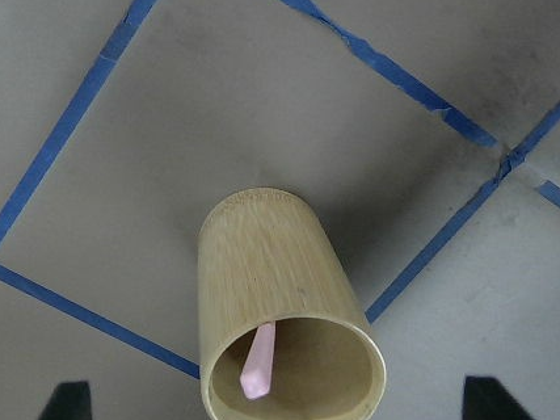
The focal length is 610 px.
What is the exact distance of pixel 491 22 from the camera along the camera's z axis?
0.34 m

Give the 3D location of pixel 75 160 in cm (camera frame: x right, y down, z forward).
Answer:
(-12.0, -2.9, 34.7)

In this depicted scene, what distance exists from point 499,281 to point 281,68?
21.3cm

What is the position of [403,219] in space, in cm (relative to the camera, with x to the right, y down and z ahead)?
(7.8, 0.6, 39.5)

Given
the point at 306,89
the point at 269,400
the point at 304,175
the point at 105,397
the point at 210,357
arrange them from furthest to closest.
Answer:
the point at 105,397 > the point at 304,175 > the point at 306,89 > the point at 269,400 > the point at 210,357

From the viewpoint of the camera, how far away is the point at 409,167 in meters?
0.38

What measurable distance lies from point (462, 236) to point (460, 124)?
78mm

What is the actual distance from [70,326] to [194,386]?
0.10 metres

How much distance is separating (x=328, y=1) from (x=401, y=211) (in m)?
0.14

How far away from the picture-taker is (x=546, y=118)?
0.38 meters

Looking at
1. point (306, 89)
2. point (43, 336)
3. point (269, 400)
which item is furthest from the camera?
point (43, 336)

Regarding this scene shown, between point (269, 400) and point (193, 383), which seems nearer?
point (269, 400)

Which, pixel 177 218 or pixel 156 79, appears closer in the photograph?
pixel 156 79

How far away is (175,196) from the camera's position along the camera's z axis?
1.202 feet

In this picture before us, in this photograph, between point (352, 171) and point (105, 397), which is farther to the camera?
point (105, 397)

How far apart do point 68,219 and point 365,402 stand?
7.88 inches

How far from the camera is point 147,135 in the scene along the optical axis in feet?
1.14

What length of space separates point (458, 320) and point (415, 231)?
8.2 cm

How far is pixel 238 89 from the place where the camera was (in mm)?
341

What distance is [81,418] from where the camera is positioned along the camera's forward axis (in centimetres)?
13.6

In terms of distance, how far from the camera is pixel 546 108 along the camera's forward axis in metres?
0.37

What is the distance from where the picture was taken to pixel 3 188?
34.9cm

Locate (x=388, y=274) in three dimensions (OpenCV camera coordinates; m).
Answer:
(0.072, 0.043, 0.413)
